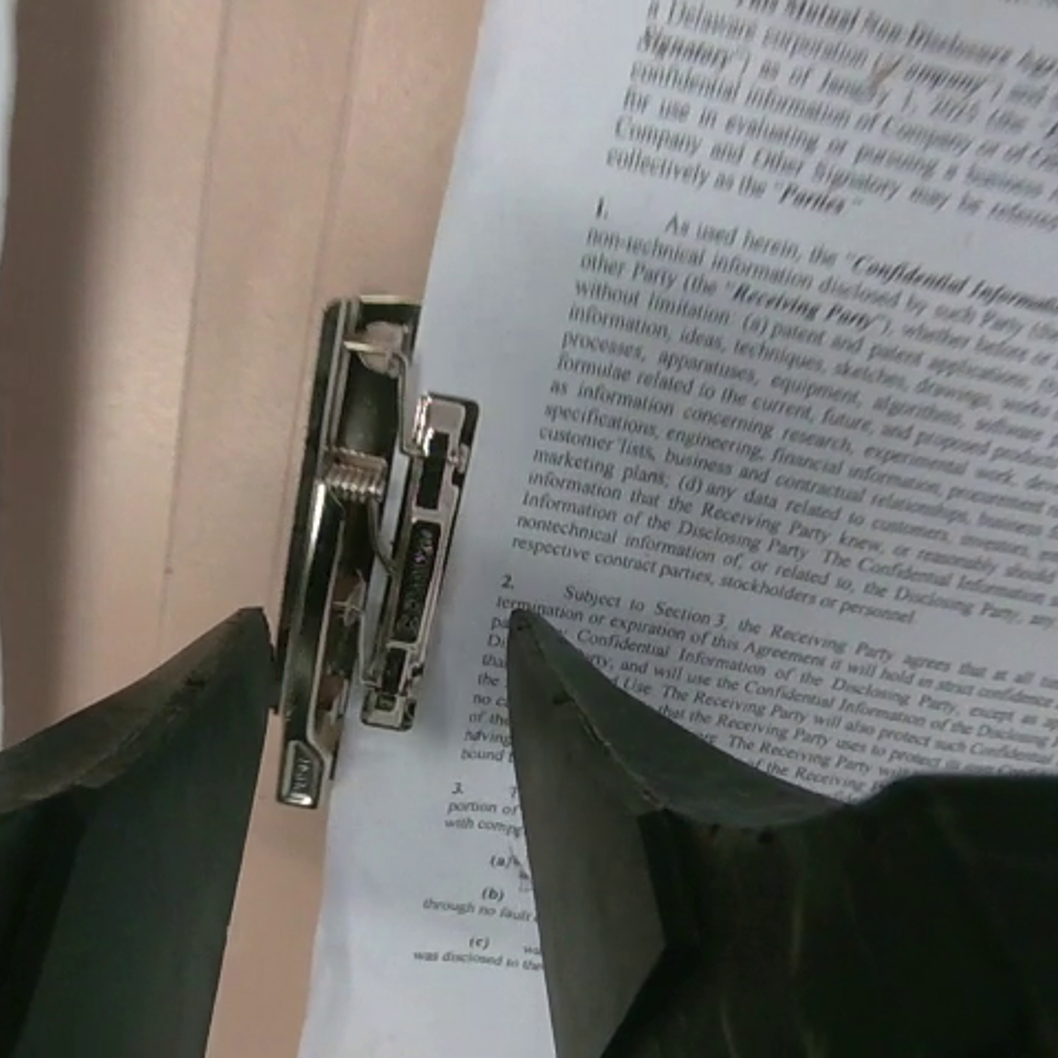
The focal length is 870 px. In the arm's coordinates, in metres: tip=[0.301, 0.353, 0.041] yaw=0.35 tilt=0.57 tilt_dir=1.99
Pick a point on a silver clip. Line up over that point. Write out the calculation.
Silver clip: pixel (366, 530)
Spot straight below the gripper: (393, 592)
Error right in the picture ≈ -0.005 m
Error up in the picture ≈ 0.013 m
Picture right, in the arm's axes = (cos(yaw), sin(yaw)) = (cos(0.35), sin(0.35)) = (0.939, 0.343)
Picture up, in the arm's axes = (-sin(yaw), cos(yaw)) = (-0.343, 0.939)
Move = error right × picture right + error up × picture up = -0.005 × (0.939, 0.343) + 0.013 × (-0.343, 0.939) = (-0.009, 0.010) m
Target = tip + move = (0.301, 0.353) + (-0.009, 0.010) = (0.292, 0.363) m
Distance to move = √((-0.009)² + 0.010²) = 0.013 m
Lined up to begin with (within 0.02 m)? 0.013 < 0.02, so yes
